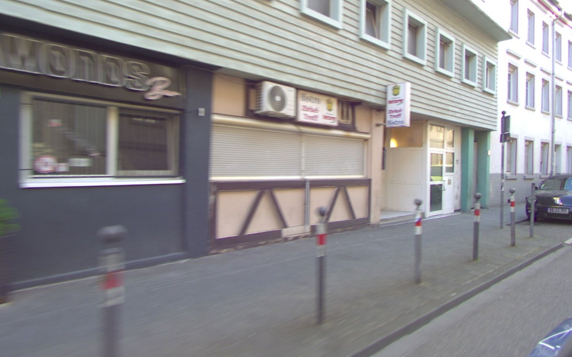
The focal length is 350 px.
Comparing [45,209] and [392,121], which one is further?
[392,121]

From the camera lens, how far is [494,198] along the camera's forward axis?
14701 millimetres

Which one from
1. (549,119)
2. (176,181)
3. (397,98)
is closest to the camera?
(176,181)

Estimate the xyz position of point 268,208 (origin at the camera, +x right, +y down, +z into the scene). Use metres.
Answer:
(-0.33, 0.53, 6.59)

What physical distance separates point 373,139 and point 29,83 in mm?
7132

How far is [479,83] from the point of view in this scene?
12627 millimetres

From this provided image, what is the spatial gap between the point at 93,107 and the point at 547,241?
886cm

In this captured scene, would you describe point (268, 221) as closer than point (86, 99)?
No

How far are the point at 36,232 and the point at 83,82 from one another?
184cm

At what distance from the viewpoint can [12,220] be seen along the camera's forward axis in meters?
3.66

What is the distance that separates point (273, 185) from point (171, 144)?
2.04m

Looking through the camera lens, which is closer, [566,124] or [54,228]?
[54,228]

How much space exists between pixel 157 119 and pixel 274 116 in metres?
2.12

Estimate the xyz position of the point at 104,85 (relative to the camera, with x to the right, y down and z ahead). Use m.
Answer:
(-2.34, -1.16, 4.40)

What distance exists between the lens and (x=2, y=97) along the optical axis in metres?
3.69

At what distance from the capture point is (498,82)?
14722 mm

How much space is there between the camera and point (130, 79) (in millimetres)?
4645

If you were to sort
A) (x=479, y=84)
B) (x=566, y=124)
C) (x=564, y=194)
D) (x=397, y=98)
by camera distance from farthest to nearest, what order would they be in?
(x=566, y=124) → (x=479, y=84) → (x=564, y=194) → (x=397, y=98)

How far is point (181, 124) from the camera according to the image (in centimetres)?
533

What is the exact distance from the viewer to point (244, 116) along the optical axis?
6.08 m

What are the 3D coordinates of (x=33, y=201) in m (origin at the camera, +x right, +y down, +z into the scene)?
(-2.94, 0.26, 3.96)

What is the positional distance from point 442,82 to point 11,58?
10.5 metres

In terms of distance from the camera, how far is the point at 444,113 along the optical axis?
429 inches
